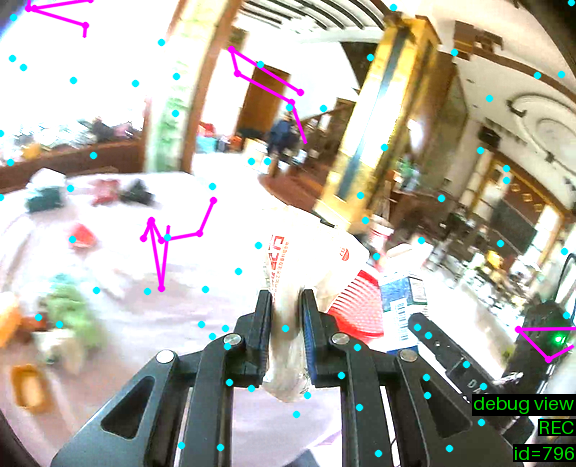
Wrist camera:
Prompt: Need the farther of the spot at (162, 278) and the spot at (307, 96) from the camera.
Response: the spot at (307, 96)

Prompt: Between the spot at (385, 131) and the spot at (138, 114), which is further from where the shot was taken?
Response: the spot at (385, 131)

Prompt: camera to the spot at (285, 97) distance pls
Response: approximately 4.539 meters

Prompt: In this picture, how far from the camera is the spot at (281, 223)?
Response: approximately 0.108 meters

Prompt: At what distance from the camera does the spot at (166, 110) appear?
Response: approximately 0.840 meters

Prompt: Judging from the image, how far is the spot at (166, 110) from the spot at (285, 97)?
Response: approximately 4.652 meters

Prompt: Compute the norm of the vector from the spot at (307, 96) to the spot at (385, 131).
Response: approximately 4.222 meters

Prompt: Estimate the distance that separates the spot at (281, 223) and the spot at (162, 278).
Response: approximately 0.342 meters

